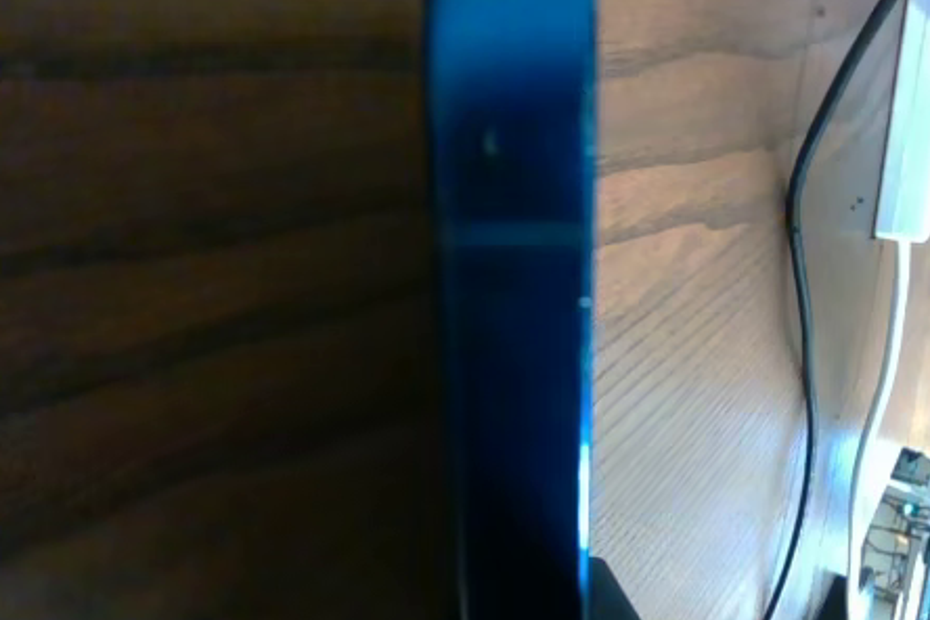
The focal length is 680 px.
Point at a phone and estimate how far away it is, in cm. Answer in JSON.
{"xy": [510, 292], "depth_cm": 5.3}
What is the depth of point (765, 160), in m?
0.210
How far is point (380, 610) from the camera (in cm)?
10.6
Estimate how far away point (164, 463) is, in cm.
7.3
